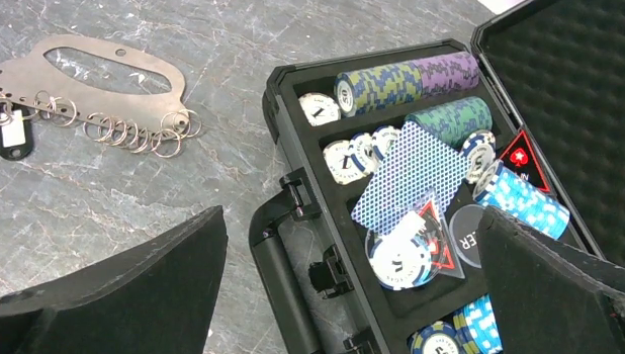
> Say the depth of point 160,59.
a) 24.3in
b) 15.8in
b
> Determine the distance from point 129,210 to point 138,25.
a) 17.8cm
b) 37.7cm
a
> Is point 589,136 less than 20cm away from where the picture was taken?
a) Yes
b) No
b
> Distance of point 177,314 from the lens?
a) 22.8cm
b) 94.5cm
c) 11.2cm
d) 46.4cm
c
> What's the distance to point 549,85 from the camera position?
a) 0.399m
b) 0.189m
a
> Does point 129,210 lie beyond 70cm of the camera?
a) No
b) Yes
a
